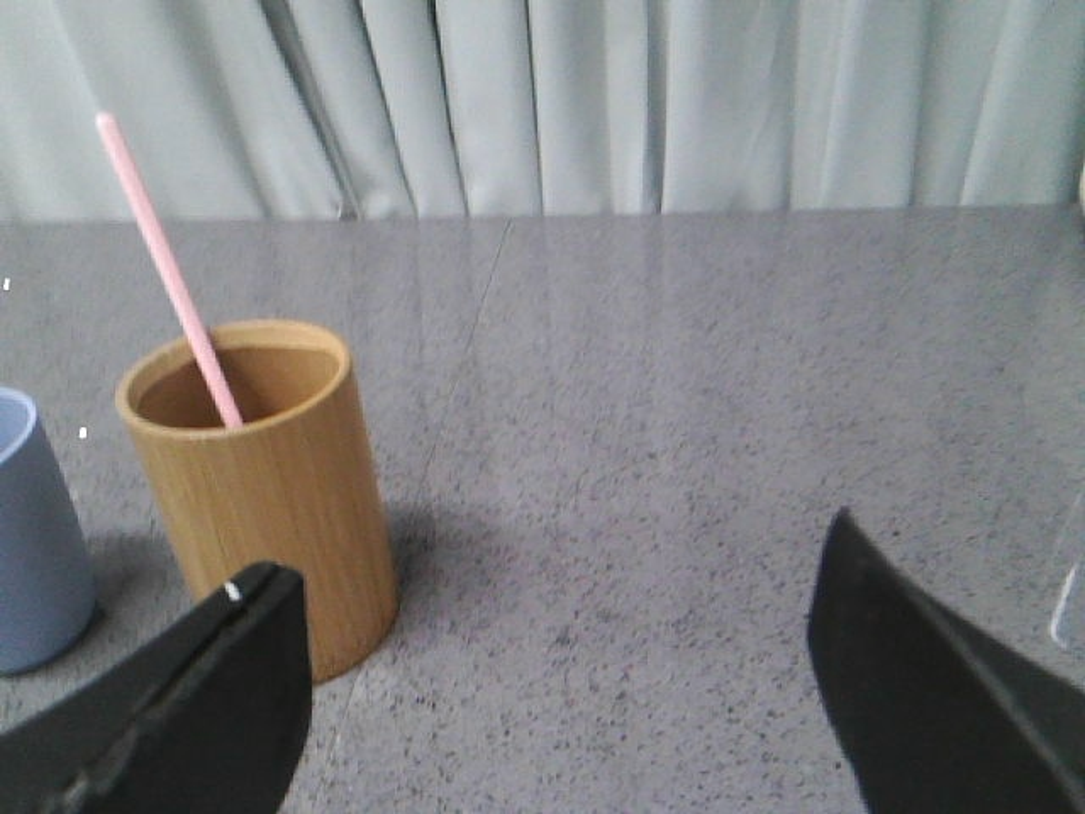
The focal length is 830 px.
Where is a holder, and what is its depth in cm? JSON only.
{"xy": [261, 487], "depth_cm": 28.7}
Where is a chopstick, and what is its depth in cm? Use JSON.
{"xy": [166, 265], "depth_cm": 32.7}
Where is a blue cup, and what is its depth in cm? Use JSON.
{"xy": [33, 533], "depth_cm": 33.2}
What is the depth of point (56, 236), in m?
0.790
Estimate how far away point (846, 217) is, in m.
0.725
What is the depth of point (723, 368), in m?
0.532
